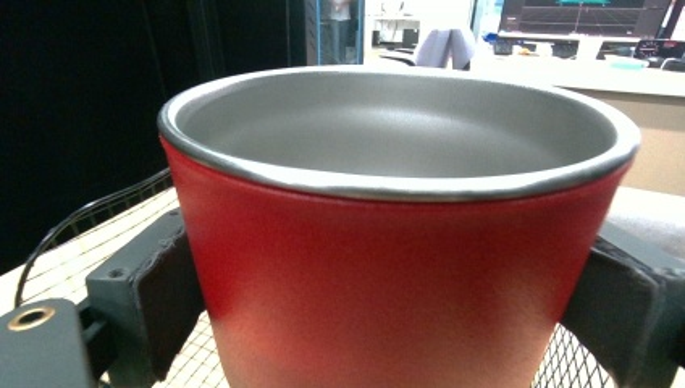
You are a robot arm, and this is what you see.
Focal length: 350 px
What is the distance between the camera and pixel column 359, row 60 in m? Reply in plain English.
The camera depth at pixel column 359, row 60 is 1.96 m.
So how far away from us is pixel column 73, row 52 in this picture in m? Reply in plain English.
The distance from the camera to pixel column 73, row 52 is 1.00 m.
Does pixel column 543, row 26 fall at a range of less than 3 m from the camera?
Yes
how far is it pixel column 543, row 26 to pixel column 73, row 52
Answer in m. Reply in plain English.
The straight-line distance between pixel column 543, row 26 and pixel column 73, row 52 is 1.79 m.
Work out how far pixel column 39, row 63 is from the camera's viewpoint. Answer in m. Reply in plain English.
The camera sees pixel column 39, row 63 at a depth of 0.93 m.
